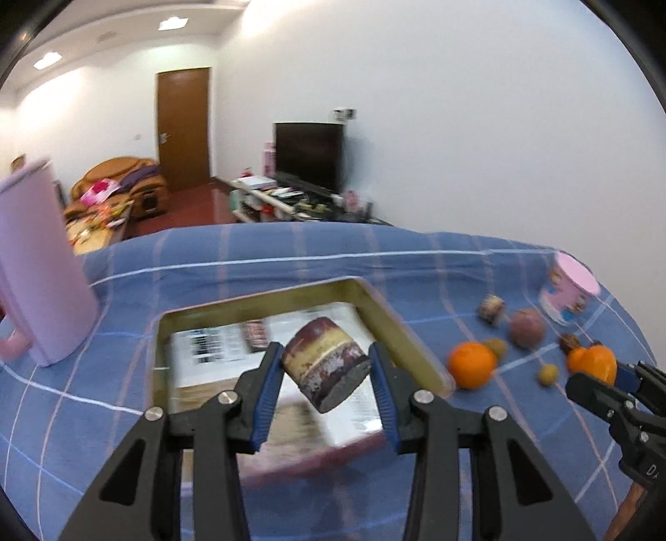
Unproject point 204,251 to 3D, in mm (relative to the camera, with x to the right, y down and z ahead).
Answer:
(-142, -39, 274)

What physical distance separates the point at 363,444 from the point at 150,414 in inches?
4.60

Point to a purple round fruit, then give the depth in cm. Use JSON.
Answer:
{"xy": [527, 329], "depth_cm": 22.3}

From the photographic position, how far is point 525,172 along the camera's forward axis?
2.410 feet

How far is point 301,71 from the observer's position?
149.1 centimetres

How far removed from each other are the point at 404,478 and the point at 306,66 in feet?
7.39

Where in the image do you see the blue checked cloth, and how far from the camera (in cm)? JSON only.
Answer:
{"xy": [375, 250], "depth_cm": 30.4}

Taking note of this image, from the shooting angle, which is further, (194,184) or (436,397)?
(194,184)

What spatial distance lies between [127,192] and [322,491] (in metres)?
3.40

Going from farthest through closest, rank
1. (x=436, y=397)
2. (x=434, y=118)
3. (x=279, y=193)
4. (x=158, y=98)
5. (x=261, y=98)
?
(x=158, y=98)
(x=261, y=98)
(x=279, y=193)
(x=434, y=118)
(x=436, y=397)

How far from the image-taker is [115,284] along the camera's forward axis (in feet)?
0.84

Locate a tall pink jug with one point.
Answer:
[40,266]

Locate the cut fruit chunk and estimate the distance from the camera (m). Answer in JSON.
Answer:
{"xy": [327, 362], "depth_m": 0.097}

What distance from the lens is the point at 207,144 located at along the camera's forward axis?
3.34 meters

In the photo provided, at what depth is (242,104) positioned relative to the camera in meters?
2.33

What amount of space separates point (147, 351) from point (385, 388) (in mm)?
232

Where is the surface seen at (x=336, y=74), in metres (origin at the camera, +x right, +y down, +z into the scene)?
(0.070, -1.418, 1.279)

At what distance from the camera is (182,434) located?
0.06 m

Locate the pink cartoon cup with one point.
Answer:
[568, 291]

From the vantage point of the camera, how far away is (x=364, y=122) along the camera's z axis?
4.234 ft

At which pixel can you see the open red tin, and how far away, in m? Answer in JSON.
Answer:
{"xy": [389, 318], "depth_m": 0.215}

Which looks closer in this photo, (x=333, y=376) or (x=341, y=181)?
(x=333, y=376)

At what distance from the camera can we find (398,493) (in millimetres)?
125
